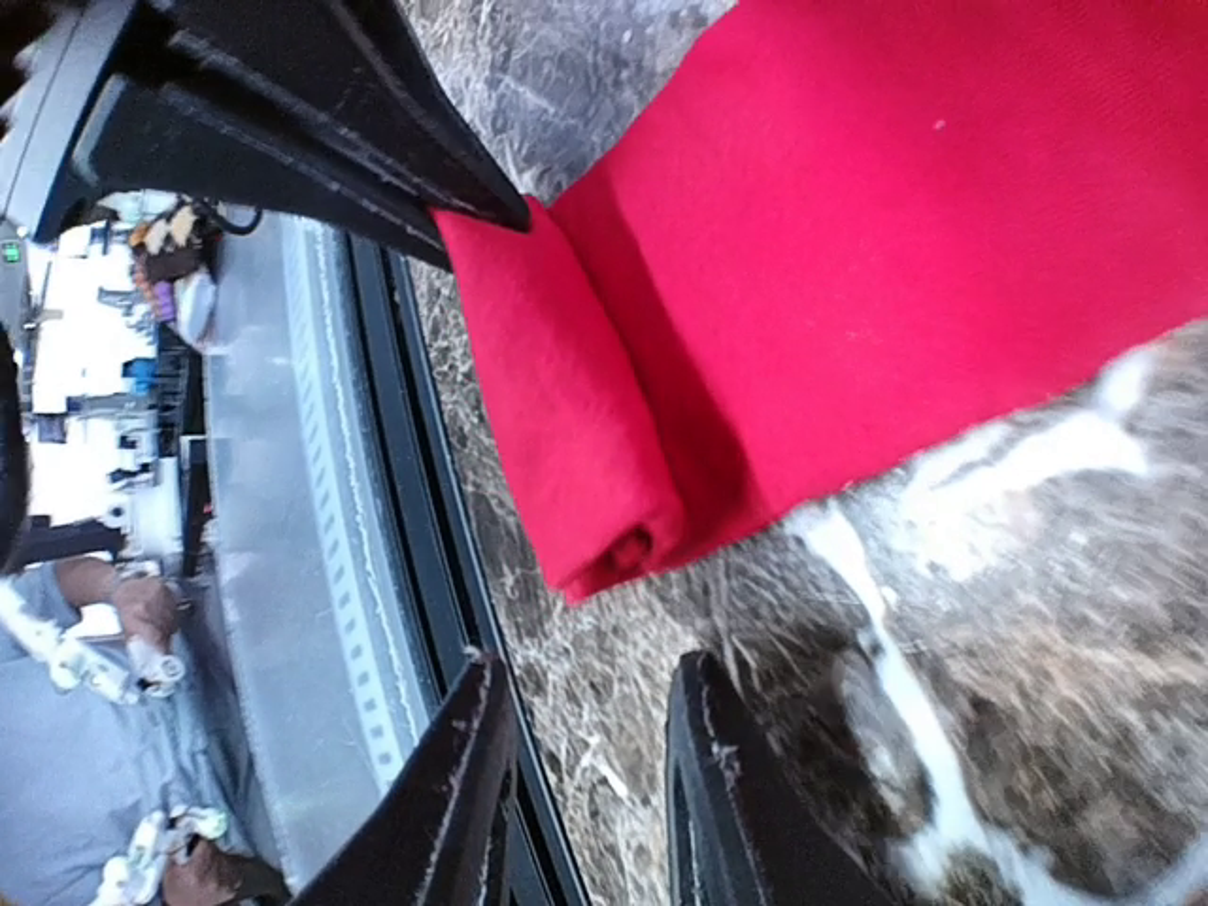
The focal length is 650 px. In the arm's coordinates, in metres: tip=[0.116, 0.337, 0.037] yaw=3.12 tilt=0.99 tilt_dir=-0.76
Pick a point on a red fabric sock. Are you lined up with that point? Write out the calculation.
Red fabric sock: at (882, 225)
Going straight down, the gripper lands at: (739, 636)
Offset right in the image: about 0.028 m
Offset up in the image: about 0.061 m
Image right, in the arm's axes = (cos(yaw), sin(yaw)) = (cos(3.12), sin(3.12)) = (-1.000, 0.022)
Image up, in the arm's axes = (-sin(yaw), cos(yaw)) = (-0.022, -1.000)
Move = offset right * image right + offset up * image up = 0.028 * (-1.000, 0.022) + 0.061 * (-0.022, -1.000) = (-0.029, -0.060) m
Target = tip + move = (0.116, 0.337) + (-0.029, -0.060) = (0.087, 0.277) m
Length of the move = sqrt((-0.029)^2 + (-0.060)^2) = 0.067 m
Lined up (within 0.02 m)? 0.067 >= 0.02, so no
